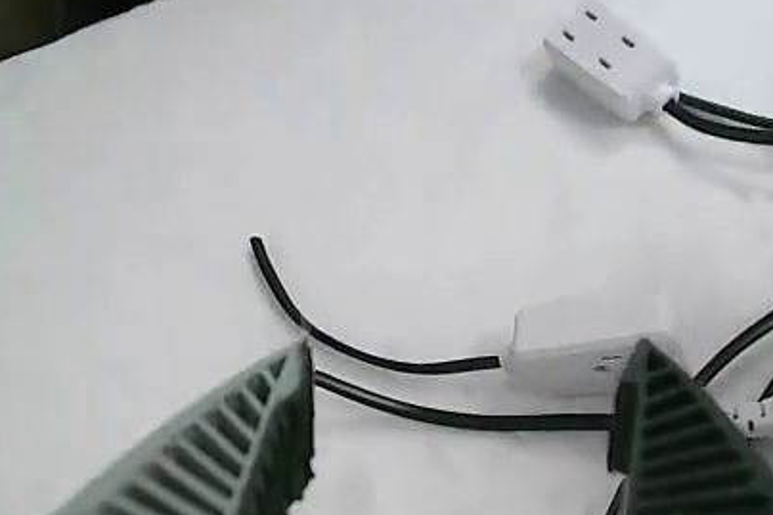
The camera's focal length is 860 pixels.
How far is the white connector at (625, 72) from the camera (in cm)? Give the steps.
Physical span ≈ 5.1 cm
Edge pixels: (563, 24), (664, 102)
Apparent span = √((664 − 563)² + (102 − 24)²) = 128 px
Depth = focal length × physical span ÷ apparent span = 860 × 5.1 ÷ 128 = 34.3 cm
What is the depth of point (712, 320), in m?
0.277
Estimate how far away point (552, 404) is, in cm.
27.7
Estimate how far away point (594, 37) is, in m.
0.336
